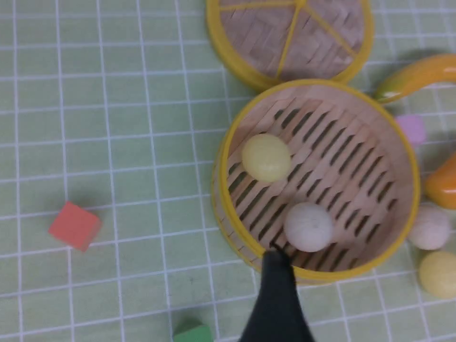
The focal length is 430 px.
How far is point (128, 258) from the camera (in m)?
0.453
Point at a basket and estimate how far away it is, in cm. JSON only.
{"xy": [353, 174], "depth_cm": 49.8}
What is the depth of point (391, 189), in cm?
49.5
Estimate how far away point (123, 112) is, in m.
0.495
